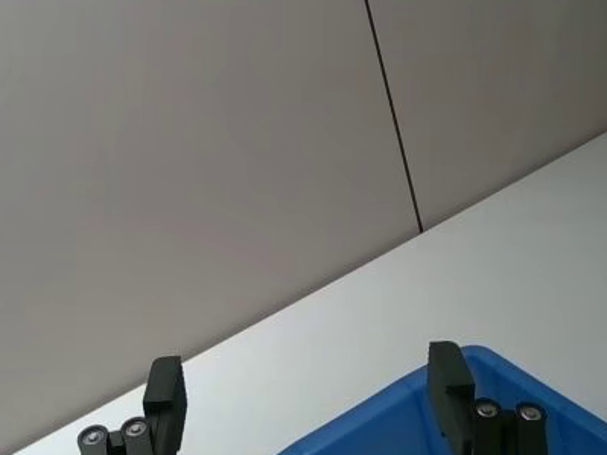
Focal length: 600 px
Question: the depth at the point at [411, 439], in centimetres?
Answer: 34.5

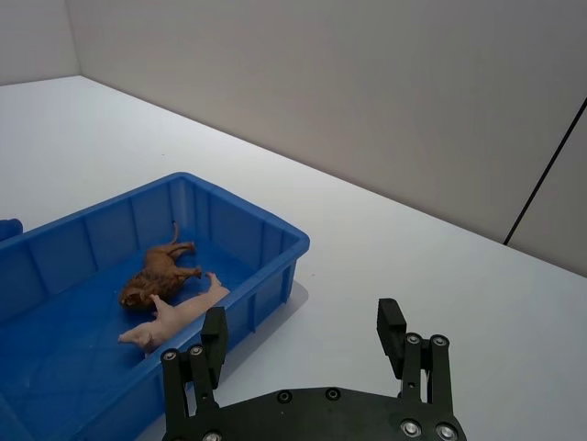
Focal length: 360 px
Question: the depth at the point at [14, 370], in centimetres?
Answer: 27.0

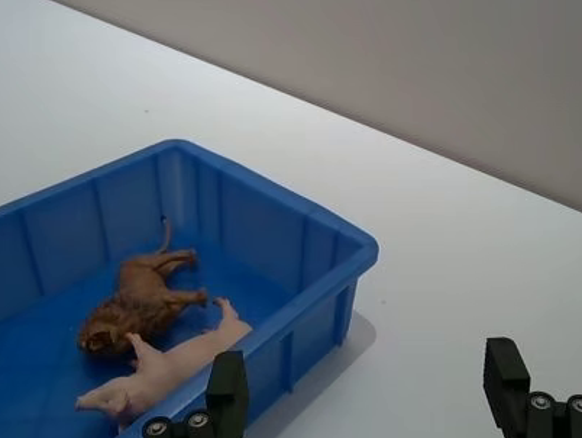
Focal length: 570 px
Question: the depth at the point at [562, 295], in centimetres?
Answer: 39.9

